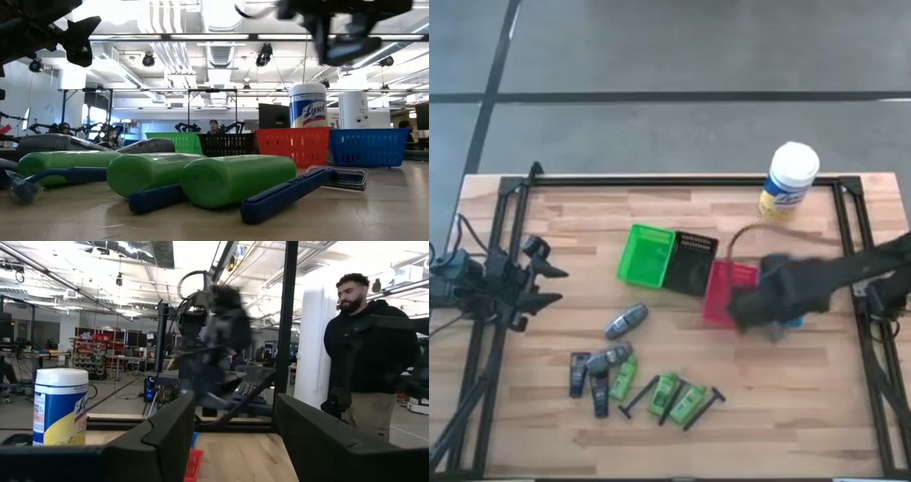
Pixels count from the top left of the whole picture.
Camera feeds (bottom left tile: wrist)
Quick sanity check: the spot at (x=17, y=320) more than 2 m out from the camera? (Y/N) Answer: Y
Work out how far the spot at (x=228, y=428) is from the camera's viewpoint. Answer: The spot at (x=228, y=428) sits about 0.80 m away.
Find the depth of the spot at (x=80, y=411). Answer: 0.52 m.
Check: the spot at (x=358, y=260) nearer than 5.8 m to camera? (Y/N) Answer: Y
